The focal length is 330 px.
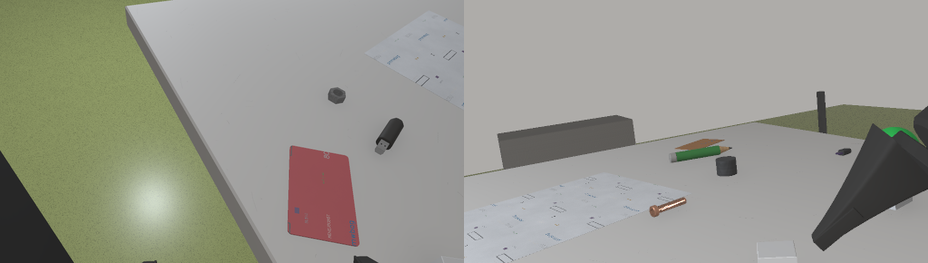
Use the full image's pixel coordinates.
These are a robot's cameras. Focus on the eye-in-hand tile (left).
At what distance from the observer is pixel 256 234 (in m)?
0.238

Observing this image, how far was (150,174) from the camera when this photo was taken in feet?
3.809

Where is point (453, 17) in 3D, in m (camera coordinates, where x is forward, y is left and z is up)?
(0.522, -0.355, 0.183)

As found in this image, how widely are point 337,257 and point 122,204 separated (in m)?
0.959

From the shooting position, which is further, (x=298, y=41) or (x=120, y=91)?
(x=120, y=91)

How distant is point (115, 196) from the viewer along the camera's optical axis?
42.85 inches

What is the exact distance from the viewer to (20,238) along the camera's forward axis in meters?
0.469

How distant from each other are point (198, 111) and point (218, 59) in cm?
8.7

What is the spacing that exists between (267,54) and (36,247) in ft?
1.597

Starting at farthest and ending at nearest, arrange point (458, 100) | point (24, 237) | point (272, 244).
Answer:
point (24, 237)
point (458, 100)
point (272, 244)

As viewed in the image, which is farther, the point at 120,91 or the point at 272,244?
the point at 120,91

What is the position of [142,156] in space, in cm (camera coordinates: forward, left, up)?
(121.1, 33.1, -9.1)

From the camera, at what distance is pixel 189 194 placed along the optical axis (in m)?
1.125

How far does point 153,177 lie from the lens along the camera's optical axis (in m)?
1.154

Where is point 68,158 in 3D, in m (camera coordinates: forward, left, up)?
(1.166, 0.586, -0.095)

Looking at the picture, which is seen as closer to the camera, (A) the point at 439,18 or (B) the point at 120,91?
(A) the point at 439,18

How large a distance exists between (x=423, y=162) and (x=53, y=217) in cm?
105.2

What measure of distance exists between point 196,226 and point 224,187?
0.829 metres

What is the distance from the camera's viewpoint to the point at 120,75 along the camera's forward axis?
149.5cm

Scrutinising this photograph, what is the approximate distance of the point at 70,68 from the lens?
1.484 m

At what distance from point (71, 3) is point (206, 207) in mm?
1484

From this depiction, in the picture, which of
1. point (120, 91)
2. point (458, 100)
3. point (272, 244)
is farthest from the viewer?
point (120, 91)

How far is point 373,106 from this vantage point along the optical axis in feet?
1.142
